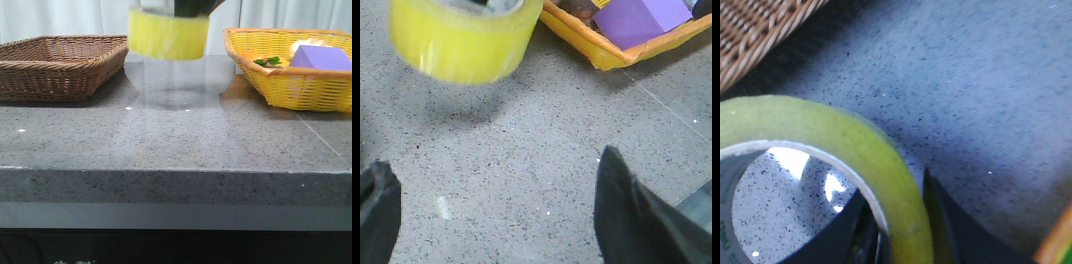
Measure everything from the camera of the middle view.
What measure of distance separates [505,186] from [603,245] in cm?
22.3

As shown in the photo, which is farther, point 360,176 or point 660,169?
point 660,169

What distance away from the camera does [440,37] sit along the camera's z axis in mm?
250

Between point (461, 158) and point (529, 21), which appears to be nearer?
point (529, 21)

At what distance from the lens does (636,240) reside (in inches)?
3.73

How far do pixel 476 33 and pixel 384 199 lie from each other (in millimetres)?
172

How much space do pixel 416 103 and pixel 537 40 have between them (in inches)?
6.29

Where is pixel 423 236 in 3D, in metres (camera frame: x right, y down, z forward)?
(-0.080, 0.074, 0.294)

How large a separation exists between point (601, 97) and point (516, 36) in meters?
0.17

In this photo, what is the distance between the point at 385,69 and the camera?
1.278 feet

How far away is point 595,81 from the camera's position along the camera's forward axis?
0.43m

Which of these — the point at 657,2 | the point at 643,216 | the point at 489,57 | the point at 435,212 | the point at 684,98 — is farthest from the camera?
the point at 684,98

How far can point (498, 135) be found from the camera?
36.1 centimetres

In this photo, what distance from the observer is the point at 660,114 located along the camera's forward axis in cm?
41.1

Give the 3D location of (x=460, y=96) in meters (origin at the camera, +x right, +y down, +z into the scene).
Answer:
(-0.072, -0.034, 0.383)

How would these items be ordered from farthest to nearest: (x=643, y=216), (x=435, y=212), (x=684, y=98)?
(x=684, y=98) > (x=435, y=212) > (x=643, y=216)

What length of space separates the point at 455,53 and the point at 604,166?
6.84 inches

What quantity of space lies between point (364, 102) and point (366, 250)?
29.8 cm

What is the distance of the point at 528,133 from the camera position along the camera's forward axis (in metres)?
0.37

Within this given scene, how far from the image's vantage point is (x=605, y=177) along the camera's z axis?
11.1cm

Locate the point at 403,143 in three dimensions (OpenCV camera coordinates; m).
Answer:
(-0.111, 0.010, 0.339)

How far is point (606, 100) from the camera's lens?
1.351 ft

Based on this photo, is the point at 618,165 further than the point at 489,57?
No
